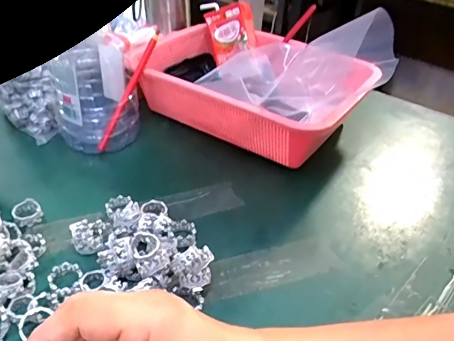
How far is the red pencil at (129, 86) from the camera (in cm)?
52.1
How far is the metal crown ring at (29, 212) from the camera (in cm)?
42.2
